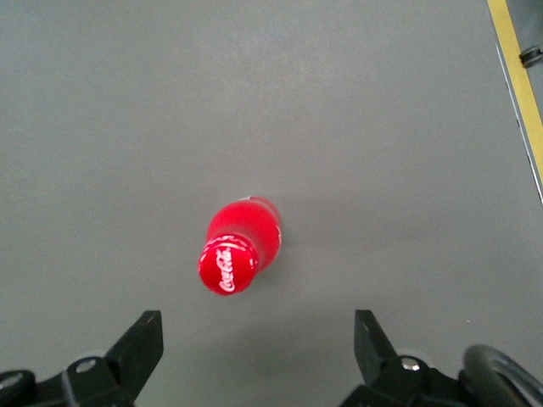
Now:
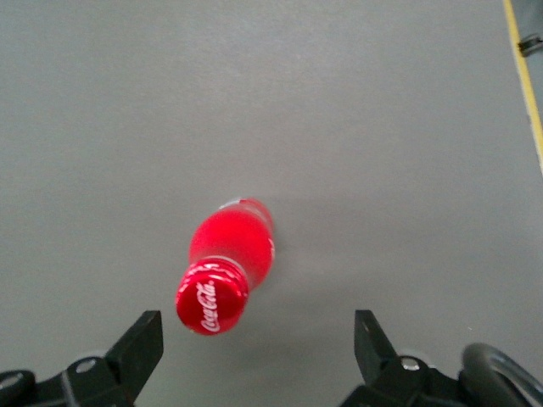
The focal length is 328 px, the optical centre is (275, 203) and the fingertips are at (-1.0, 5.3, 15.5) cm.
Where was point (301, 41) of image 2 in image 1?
[305, 54]
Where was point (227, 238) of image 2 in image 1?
[240, 221]
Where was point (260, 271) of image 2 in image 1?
[269, 251]
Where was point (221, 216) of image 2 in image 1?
[234, 206]
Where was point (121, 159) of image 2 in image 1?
[143, 162]
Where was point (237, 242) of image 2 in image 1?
[249, 224]
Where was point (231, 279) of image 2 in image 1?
[244, 248]
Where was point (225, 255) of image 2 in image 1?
[239, 232]
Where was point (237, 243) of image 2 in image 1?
[248, 225]
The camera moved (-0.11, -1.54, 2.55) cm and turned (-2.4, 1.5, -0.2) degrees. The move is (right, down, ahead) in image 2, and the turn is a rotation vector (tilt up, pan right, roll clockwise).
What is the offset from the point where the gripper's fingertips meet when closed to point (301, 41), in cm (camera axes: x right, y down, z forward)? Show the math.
Match in image 1: (305, 54)
Lens distortion: small
With the camera's turn undone = (305, 54) rotated by (2.4, -1.5, 0.2) degrees = (297, 38)
Shift in x = 297 − 301 = -4 px, too small to triangulate
Depth ≈ 29.4 cm
Right of the camera ≈ 2.4 cm
Down from the camera ≈ -14.7 cm
From the fingertips = (right, down, depth) − fingertips = (2.4, -14.7, 29.4) − (-1.0, 5.3, 15.5) = (3.4, -20.0, 13.9) cm
Would closing now pinch that exact spot? no
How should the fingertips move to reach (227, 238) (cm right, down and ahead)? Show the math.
Match in image 1: (240, 221)
Lens distortion: small
With the camera's turn undone = (240, 221) rotated by (2.4, -1.5, 0.2) degrees = (231, 207)
Shift in y = 207 − 238 = -31 px
Pixels from centre = 207 − 203 = 4 px
Depth = (focal length × move down − pixels from centre × move ahead) / shift = (328 × (-1.54) − 4 × 2.55) / (-31) = (-505.12 − 10.2) / (-31) = -515.32 / (-31) = 16.6 cm
Right of the camera = (x − centre x) × depth / focal length = (227 − 275) × 16.6 / 328 = -2.4 cm
Down from the camera = (y − centre y) × depth / focal length = (238 − 203) × 16.6 / 328 = 1.8 cm
From the fingertips = (right, down, depth) − fingertips = (-2.4, 1.8, 16.6) − (-1.0, 5.3, 15.5) = (-1.4, -3.5, 1.1) cm
Would closing now pinch that exact spot? no
